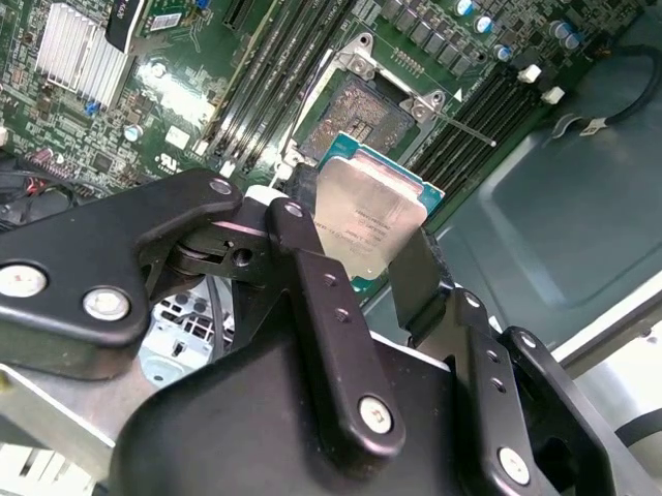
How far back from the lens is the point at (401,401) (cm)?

About 7.7 cm from the camera.

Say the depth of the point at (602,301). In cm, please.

Maybe 15.7 cm.

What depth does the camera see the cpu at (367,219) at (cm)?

Roughly 14.8 cm from the viewpoint.

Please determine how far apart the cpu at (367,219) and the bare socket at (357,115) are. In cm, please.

Close to 13.0 cm.

